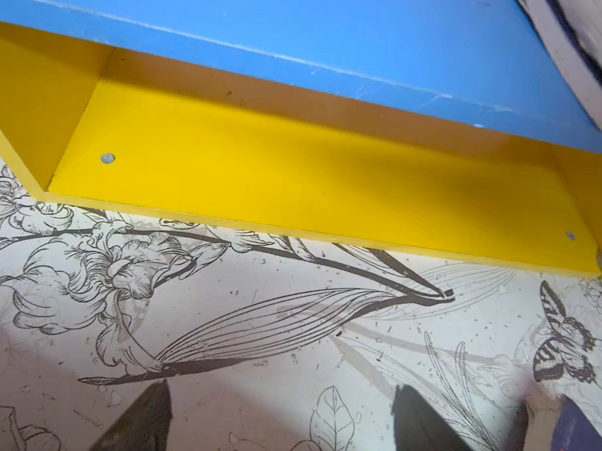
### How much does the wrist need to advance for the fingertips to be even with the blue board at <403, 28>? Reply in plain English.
Ignoring sideways offset, the blue board at <403, 28> is ahead of the fingertips along the gripper's pointing direction by 12.5 centimeters.

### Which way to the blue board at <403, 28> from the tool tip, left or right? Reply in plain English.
To grasp the blue board at <403, 28>, the jaws have to slide right.

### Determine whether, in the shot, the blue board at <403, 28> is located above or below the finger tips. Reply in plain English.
In the shot, the blue board at <403, 28> is above the finger tips.

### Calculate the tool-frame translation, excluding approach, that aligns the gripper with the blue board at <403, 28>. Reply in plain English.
The sideways and vertical offset from the gripper's axis to the blue board at <403, 28> is 6.5 centimeters to the right and 9.8 centimeters up.

